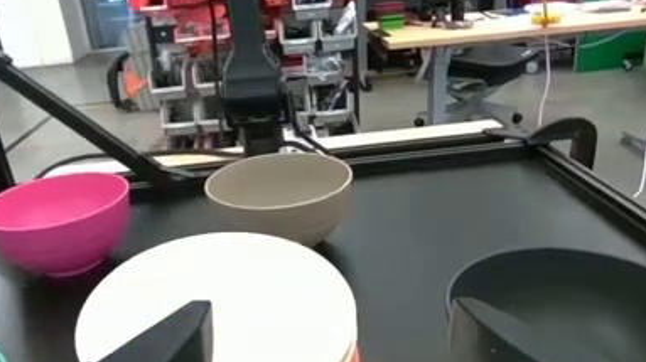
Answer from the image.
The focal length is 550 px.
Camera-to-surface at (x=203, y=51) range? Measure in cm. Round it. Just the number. 223
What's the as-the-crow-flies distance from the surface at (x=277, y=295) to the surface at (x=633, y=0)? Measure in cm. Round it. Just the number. 287
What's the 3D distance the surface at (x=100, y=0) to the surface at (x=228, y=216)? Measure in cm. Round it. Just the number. 538
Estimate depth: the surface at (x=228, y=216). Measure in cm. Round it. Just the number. 51
